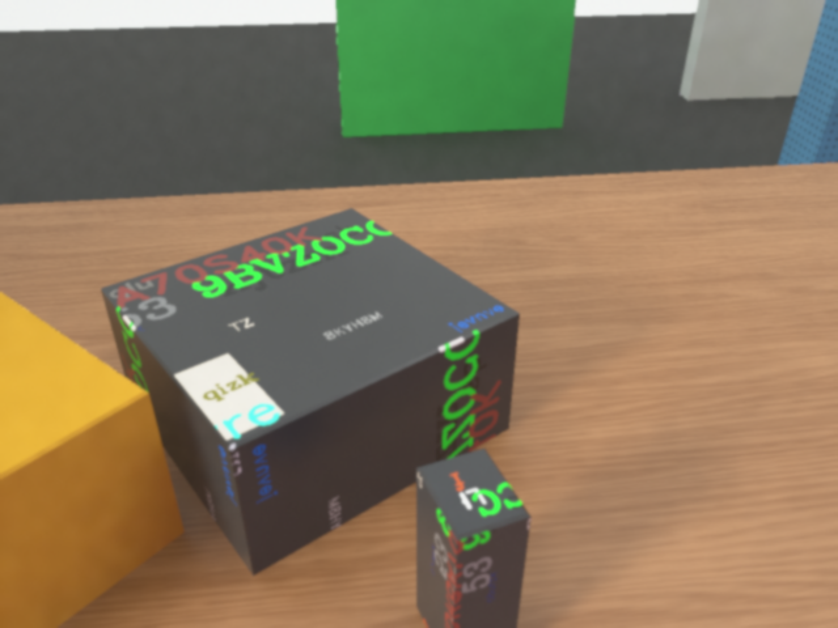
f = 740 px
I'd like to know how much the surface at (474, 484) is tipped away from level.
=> 0°
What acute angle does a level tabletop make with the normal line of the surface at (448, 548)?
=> 0°
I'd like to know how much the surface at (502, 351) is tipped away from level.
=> 90°
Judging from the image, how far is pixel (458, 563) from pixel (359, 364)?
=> 0.068 m
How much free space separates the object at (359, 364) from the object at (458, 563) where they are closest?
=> 0.035 m
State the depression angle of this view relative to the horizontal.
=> 34°
